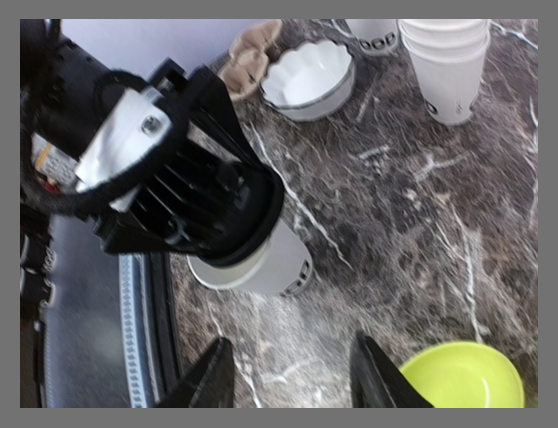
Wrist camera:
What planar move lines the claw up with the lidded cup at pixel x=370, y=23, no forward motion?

104mm to the right, then 148mm up.

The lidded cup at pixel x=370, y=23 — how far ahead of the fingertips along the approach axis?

352mm.

